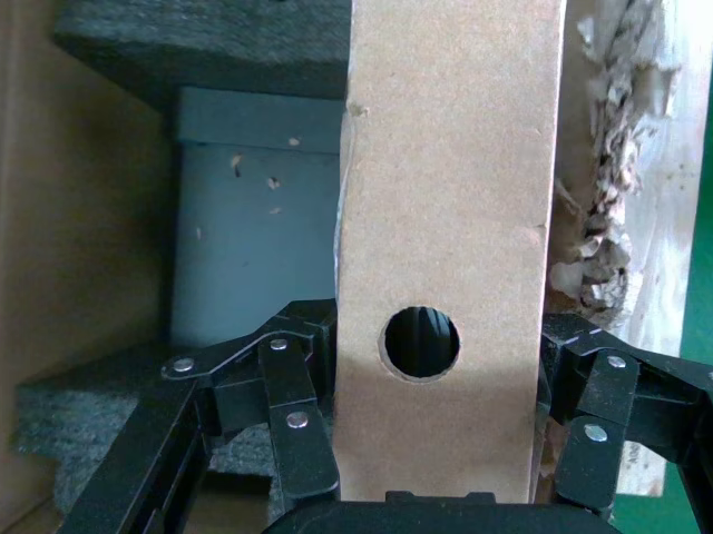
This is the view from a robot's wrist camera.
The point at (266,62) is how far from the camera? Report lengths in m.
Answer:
0.306 meters.
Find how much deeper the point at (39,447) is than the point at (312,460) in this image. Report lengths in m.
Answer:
0.233 meters.
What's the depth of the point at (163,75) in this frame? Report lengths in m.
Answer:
0.345 meters.
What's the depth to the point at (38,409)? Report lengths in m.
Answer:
0.313 meters.
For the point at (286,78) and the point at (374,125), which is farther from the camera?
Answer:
The point at (286,78).
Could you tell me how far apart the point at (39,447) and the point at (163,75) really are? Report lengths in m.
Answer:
0.257 meters.
